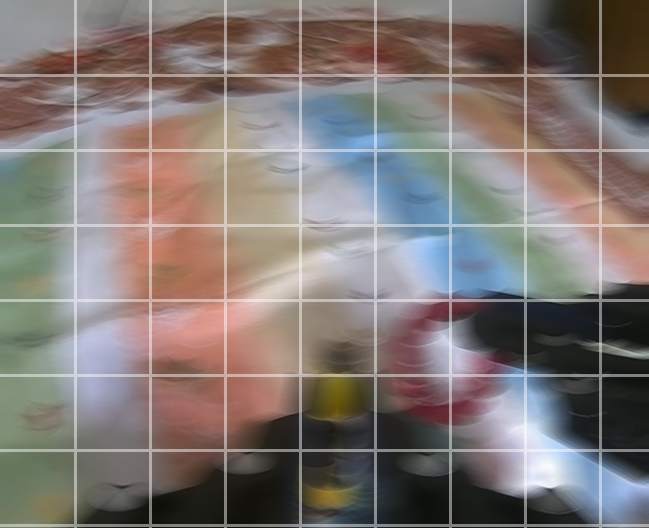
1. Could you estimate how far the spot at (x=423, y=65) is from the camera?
About 0.889 metres
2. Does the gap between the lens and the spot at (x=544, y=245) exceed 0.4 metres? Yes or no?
Yes
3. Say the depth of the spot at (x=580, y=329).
About 0.136 metres
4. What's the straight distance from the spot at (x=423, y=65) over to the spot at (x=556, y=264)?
About 0.638 metres
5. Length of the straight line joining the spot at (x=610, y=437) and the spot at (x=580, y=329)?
About 0.062 metres
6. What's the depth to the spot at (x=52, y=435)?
About 0.257 metres
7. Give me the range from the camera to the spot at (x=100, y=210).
About 0.439 metres
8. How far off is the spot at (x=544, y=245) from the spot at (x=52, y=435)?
About 0.610 metres
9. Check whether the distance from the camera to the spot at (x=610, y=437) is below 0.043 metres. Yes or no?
No
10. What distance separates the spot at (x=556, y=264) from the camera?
About 0.483 metres
